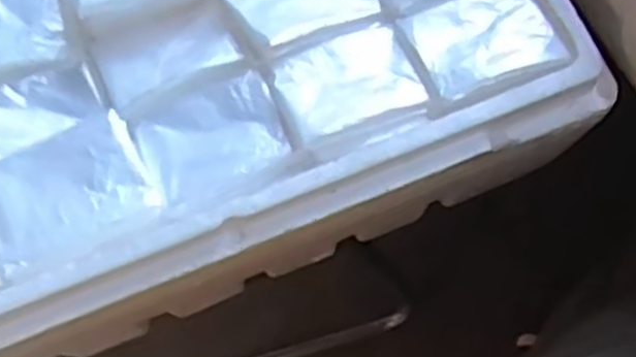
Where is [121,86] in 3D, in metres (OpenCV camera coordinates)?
(-0.115, -0.054, 0.468)

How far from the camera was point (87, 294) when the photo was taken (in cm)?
40.6

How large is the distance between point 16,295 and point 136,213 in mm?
71

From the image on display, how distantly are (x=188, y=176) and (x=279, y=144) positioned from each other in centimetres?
5.3

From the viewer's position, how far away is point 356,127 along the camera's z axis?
426 mm

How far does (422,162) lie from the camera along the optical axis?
428 millimetres

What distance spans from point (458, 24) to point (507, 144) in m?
0.077

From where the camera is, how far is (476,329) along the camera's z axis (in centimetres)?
93.2

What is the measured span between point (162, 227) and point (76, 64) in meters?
0.137

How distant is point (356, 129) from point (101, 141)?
0.138m

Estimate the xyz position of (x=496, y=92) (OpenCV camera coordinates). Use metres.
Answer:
(0.100, -0.049, 0.429)

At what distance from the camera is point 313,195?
422 mm

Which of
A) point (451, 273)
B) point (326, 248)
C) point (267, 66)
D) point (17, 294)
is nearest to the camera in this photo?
point (17, 294)

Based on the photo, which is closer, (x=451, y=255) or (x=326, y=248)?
(x=326, y=248)

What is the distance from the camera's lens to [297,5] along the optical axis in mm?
466

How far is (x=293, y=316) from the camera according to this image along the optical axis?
98.5cm

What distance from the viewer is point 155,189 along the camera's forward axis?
0.428m

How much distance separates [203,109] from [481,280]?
0.571 meters

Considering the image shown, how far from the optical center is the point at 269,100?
0.445 m

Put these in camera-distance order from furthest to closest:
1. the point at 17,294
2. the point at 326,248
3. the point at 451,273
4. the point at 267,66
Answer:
1. the point at 451,273
2. the point at 326,248
3. the point at 267,66
4. the point at 17,294

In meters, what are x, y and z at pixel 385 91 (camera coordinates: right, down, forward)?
(0.039, -0.050, 0.444)

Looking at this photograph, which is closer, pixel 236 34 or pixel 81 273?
pixel 81 273

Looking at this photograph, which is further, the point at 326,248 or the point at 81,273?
the point at 326,248
